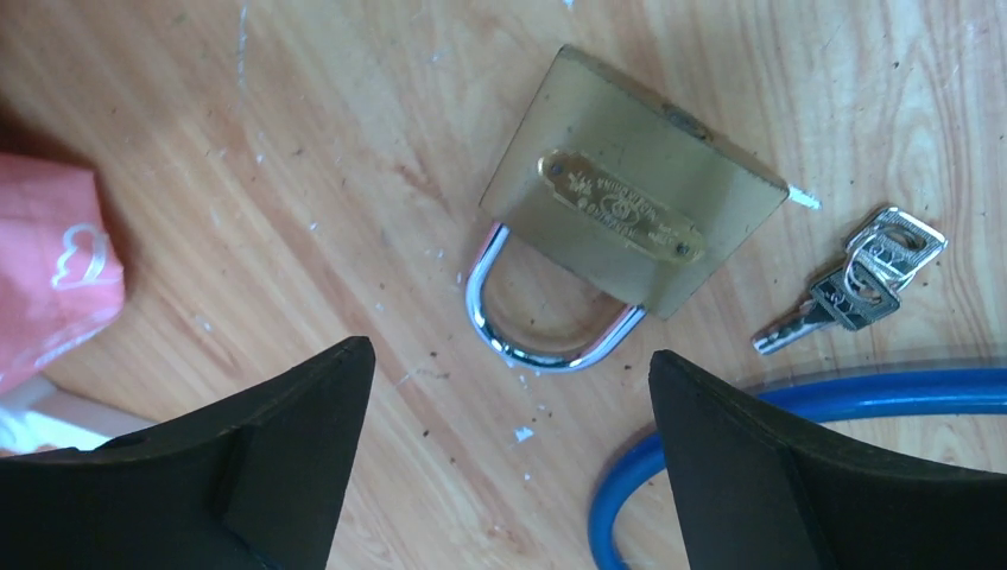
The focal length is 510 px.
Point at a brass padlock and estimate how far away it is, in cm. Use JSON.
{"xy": [627, 190], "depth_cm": 13.3}
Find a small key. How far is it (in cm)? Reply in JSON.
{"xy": [830, 309], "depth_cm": 14.5}
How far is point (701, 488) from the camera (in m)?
0.106
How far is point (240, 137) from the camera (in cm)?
17.8
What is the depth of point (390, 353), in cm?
21.7
